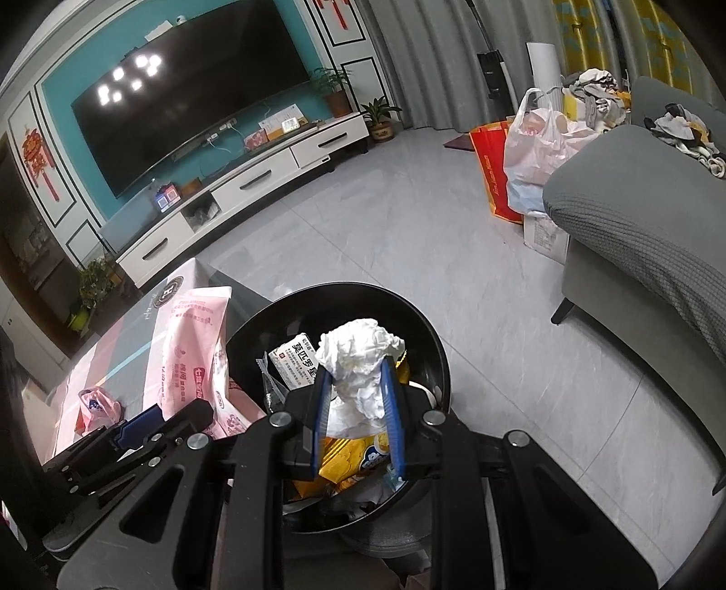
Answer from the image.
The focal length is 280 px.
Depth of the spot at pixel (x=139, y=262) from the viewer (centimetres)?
144.9 cm

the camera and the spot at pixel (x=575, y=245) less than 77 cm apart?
yes

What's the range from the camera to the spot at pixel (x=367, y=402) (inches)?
4.7 in

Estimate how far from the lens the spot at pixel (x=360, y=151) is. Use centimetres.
197.5 cm

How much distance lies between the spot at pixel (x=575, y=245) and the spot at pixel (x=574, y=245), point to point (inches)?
0.2 in

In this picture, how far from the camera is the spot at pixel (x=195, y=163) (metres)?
1.583 m

